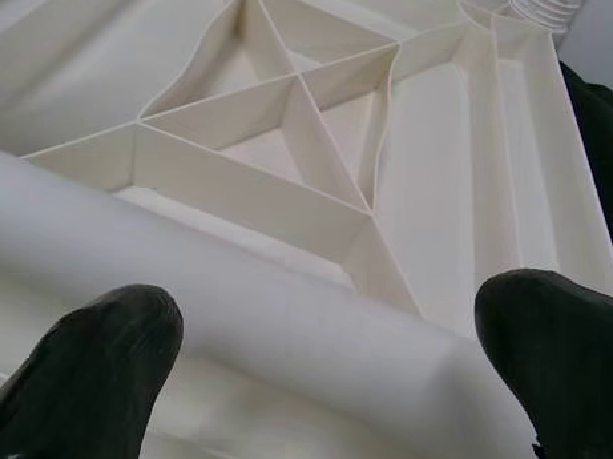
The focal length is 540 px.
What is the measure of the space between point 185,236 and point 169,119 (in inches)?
3.48

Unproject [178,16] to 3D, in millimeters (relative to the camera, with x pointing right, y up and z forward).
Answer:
(-70, 116, 292)

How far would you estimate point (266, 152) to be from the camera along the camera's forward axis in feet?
0.82

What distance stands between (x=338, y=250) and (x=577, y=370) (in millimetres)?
147

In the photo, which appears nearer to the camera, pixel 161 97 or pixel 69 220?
pixel 69 220

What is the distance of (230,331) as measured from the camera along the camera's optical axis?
13.0cm

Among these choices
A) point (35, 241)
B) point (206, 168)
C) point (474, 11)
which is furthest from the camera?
point (474, 11)

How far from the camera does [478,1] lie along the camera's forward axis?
0.38 m

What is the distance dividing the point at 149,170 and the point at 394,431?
0.13m

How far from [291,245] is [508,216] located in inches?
3.84

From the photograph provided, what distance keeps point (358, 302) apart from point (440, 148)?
17.4 centimetres

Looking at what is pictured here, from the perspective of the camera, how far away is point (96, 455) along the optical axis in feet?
0.21

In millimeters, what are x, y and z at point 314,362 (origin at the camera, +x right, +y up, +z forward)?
(2, -32, 130)

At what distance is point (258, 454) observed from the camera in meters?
0.16

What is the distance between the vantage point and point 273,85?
0.24 m

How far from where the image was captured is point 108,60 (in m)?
0.25

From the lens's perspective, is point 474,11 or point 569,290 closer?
point 569,290

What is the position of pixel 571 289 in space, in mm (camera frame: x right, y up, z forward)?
(41, -9, 84)

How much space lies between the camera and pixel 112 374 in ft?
0.23

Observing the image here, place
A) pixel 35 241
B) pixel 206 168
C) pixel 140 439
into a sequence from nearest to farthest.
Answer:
pixel 140 439 < pixel 35 241 < pixel 206 168

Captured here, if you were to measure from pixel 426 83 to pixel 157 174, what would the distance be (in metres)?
0.20

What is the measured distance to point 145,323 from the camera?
0.277 feet

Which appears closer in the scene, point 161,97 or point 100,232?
point 100,232
